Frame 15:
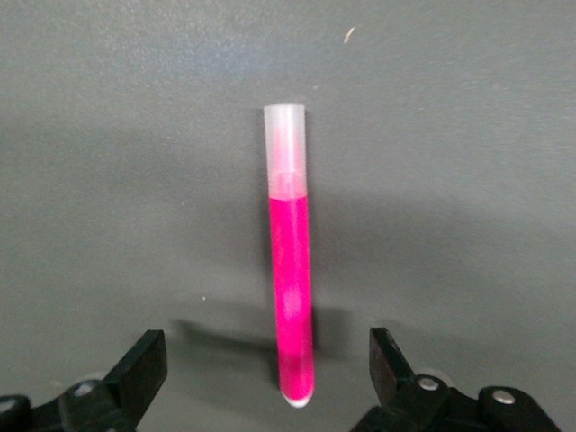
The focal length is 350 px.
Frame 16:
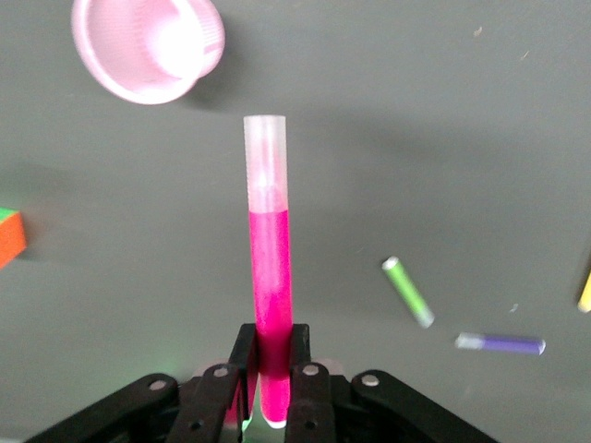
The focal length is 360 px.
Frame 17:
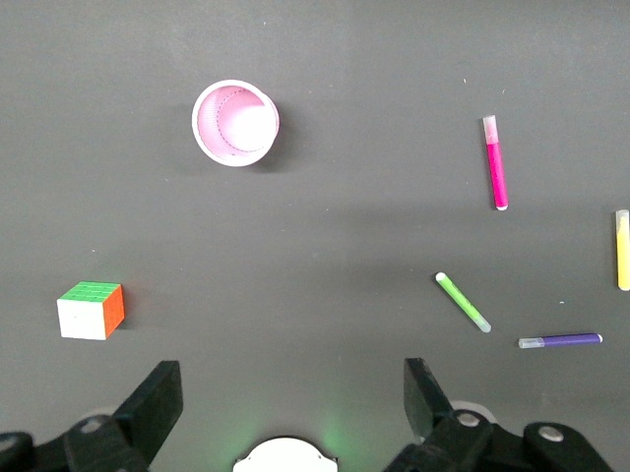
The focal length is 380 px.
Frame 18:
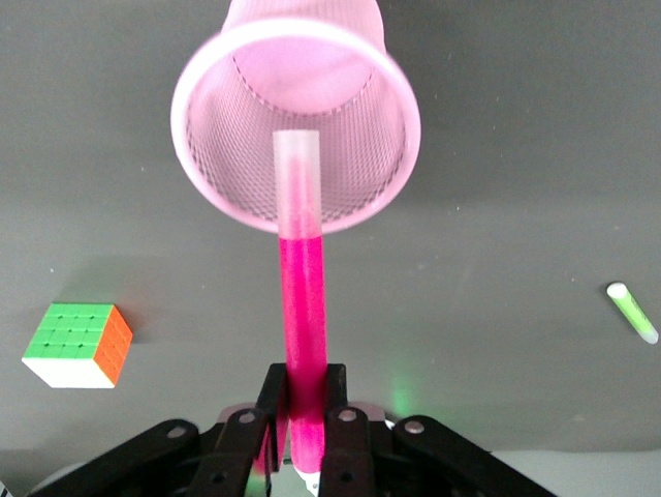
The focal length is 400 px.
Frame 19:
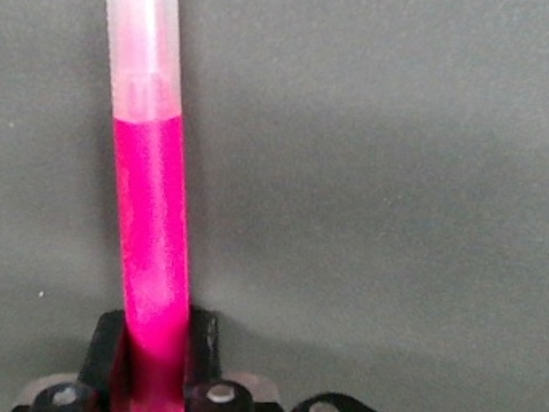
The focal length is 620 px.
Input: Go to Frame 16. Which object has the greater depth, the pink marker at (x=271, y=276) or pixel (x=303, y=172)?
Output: pixel (x=303, y=172)
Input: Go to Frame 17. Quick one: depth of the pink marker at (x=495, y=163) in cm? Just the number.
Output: 51.9
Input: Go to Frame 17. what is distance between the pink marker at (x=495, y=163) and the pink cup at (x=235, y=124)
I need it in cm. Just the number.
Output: 35.5
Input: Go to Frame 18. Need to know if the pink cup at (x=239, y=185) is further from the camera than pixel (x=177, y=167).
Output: no
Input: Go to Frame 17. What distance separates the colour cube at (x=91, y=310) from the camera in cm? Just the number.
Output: 52.0
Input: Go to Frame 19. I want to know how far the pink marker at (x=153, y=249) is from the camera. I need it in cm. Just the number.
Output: 13.2
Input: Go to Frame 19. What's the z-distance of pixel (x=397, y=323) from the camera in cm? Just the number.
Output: 17.0
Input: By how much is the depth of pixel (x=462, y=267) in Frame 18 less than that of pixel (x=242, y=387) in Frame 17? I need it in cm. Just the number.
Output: 28.7
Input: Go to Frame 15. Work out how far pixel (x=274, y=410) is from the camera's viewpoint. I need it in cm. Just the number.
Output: 17.6
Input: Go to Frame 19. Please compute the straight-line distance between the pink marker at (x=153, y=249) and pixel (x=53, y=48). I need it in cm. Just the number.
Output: 5.2
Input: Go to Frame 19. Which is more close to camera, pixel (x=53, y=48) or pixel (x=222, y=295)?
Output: pixel (x=53, y=48)
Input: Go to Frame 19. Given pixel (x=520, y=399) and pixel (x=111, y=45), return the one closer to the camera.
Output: pixel (x=111, y=45)
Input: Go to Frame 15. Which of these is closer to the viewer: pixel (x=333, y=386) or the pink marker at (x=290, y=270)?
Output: pink marker at (x=290, y=270)
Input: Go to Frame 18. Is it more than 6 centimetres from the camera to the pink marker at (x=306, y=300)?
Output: yes
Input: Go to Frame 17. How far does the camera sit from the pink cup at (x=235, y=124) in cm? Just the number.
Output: 49.9
